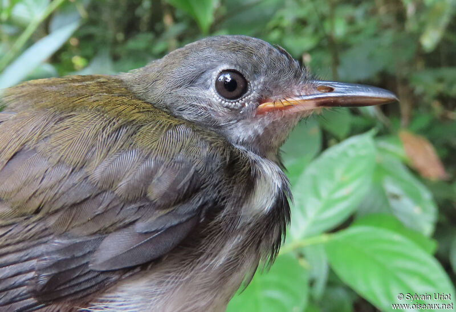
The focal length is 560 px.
Question: Determine whether the green leaf near column 333, row 186 is narrower than 3in. Reply YES or NO.
Answer: YES

Question: The green leaf near column 333, row 186 is how far from the camera?
Answer: 14.0in

Question: width of the brown dried leaf near column 422, row 156?
Answer: 0.9in

Question: How far is the green leaf near column 333, row 186 from the brown dried leaf near column 422, row 156?
Answer: 5.1in

Question: Give the depth of the brown dried leaf near column 422, row 156 relative to the camera.
Answer: 17.6in

